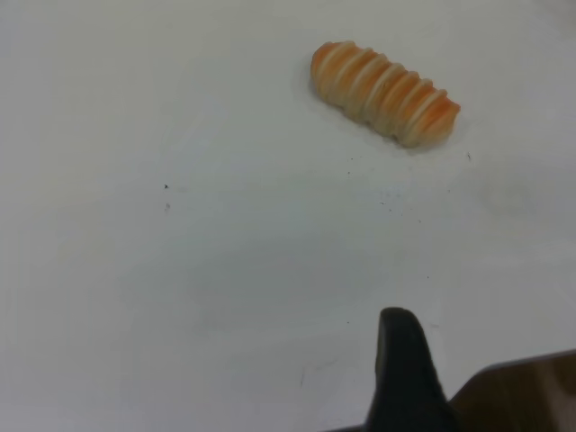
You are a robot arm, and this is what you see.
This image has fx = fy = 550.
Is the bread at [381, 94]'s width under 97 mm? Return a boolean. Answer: True
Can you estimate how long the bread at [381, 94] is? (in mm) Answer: 144 mm.
